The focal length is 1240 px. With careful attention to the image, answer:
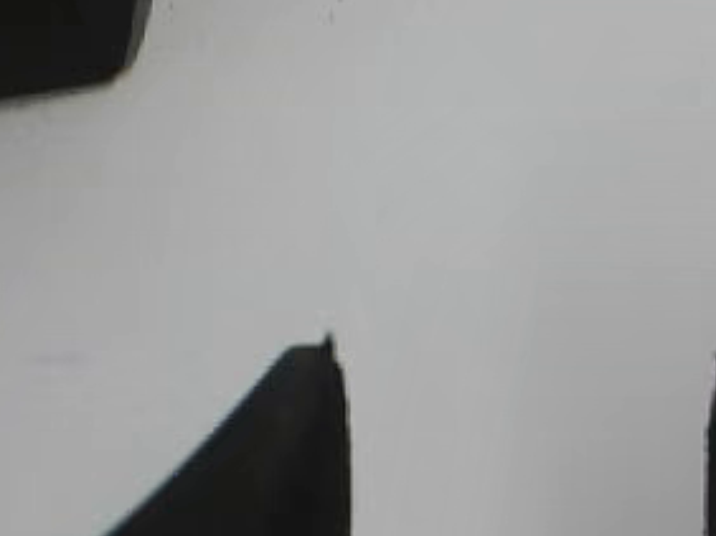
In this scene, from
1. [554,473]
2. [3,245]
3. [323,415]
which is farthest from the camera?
[3,245]

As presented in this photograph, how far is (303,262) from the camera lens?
1.245ft

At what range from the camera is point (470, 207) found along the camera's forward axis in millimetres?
379

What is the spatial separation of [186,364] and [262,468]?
0.910 feet

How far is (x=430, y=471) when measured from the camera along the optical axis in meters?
0.342

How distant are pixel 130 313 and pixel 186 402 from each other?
1.37 inches

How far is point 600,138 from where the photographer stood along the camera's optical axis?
1.261 ft

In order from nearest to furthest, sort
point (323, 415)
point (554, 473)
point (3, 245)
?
1. point (323, 415)
2. point (554, 473)
3. point (3, 245)

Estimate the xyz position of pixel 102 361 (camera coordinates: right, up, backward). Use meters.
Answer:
(-0.071, -0.026, -0.374)

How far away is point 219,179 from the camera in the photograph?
1.310 ft

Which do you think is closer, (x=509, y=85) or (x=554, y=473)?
(x=554, y=473)

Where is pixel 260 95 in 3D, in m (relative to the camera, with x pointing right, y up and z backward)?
(-0.032, 0.057, -0.413)

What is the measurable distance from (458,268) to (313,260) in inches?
1.71

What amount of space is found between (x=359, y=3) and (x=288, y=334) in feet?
0.409

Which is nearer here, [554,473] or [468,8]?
[554,473]

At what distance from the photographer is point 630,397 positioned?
0.342m

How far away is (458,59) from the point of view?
0.408 m

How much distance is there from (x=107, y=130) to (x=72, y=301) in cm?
6.1

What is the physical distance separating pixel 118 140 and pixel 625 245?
166 millimetres

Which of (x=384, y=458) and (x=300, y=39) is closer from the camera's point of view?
(x=384, y=458)

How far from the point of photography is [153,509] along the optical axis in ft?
0.301

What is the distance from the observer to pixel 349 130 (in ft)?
1.313

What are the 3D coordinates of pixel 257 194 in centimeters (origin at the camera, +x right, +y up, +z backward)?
(-3.1, 2.3, -39.4)
